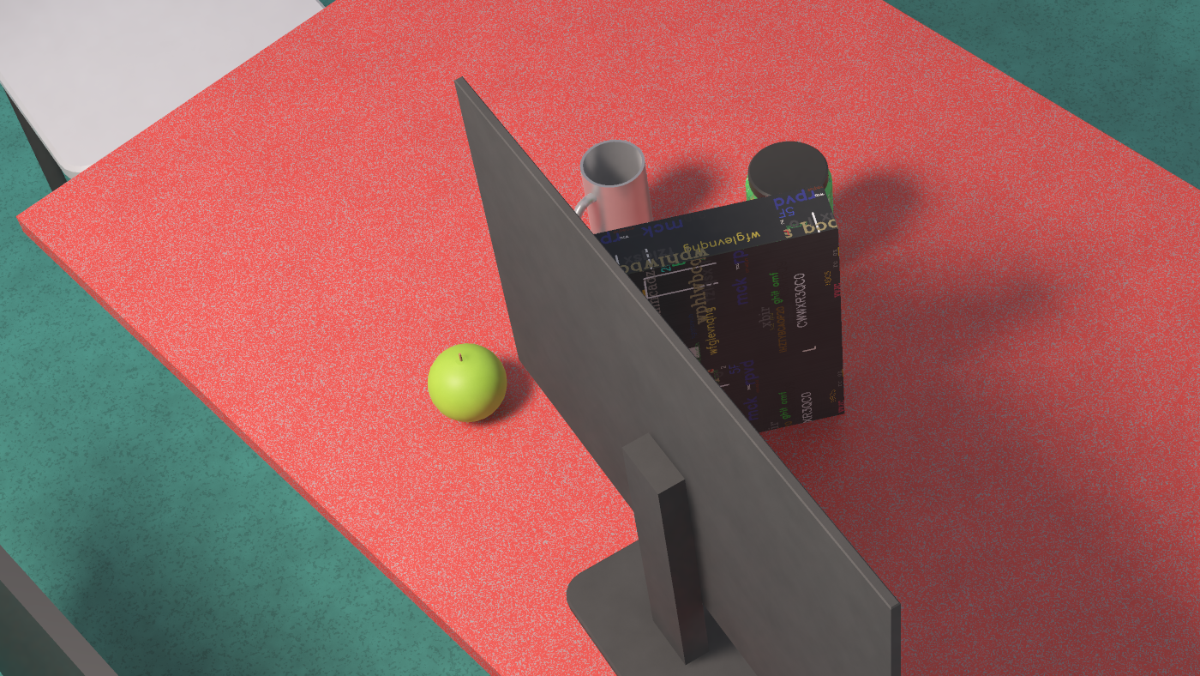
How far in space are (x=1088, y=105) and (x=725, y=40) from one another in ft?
3.840

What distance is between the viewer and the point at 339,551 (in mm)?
2943

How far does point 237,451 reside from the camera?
121.02 inches

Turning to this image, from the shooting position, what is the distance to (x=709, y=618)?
1.862 meters

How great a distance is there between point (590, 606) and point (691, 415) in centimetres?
40.4

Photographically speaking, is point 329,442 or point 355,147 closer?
point 329,442

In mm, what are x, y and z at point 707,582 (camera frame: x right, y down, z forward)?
(90, 205, 1733)

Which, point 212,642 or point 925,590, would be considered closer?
point 925,590

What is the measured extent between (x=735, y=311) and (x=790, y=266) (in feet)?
0.227

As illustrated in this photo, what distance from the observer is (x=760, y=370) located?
191.8 cm

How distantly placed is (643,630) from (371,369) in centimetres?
42.5

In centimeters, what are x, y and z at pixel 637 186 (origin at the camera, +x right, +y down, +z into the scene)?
(3.7, -15.2, 207.9)

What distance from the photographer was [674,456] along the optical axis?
1.634m

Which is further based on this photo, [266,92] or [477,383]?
[266,92]

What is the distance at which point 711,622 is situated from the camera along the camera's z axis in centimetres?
185.9

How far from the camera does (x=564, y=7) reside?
7.866 feet

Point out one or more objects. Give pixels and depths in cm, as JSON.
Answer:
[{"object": "mug", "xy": [615, 186], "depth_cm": 206.5}]

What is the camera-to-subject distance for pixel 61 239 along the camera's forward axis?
225.7cm
